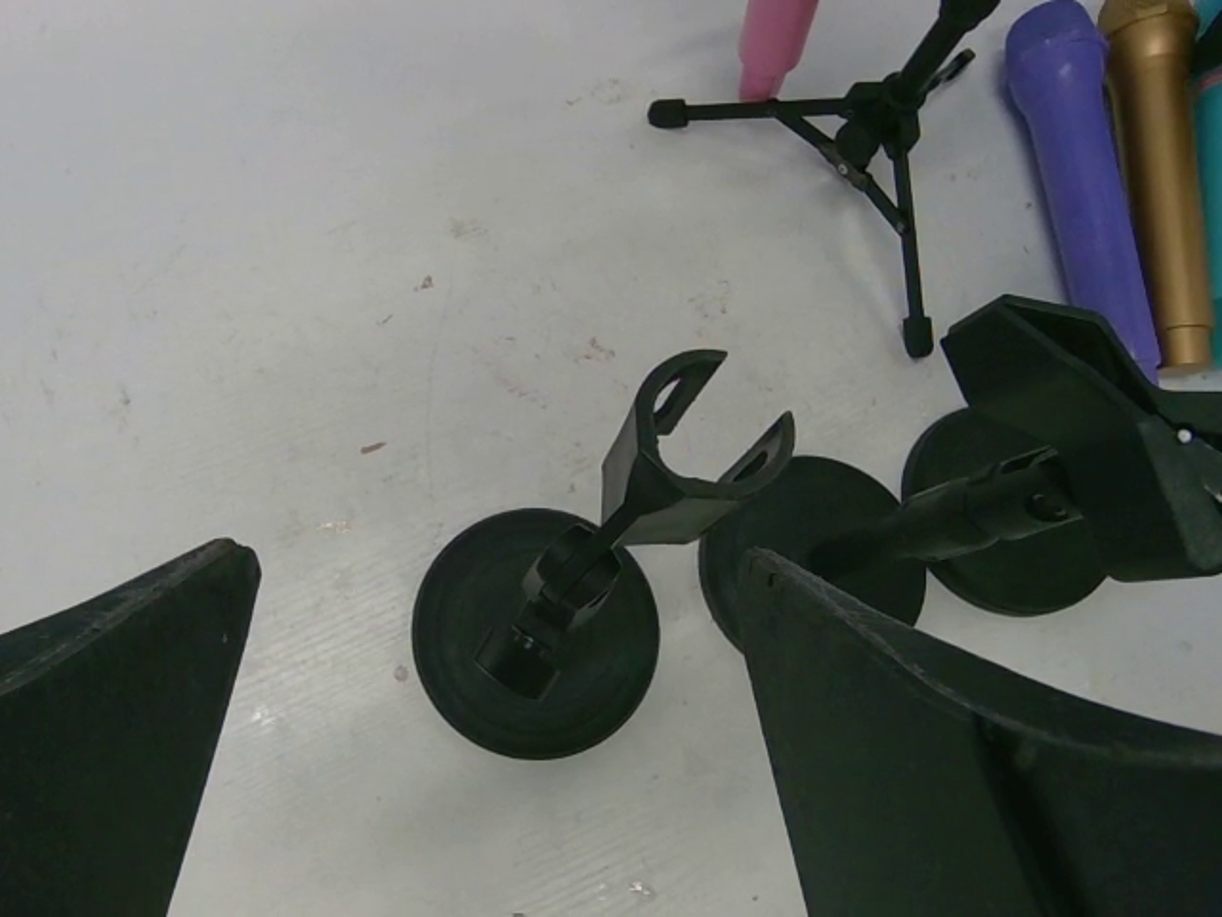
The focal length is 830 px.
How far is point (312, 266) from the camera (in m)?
0.433
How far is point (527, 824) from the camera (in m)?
0.372
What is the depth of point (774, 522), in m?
0.401
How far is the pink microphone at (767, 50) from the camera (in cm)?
39.5
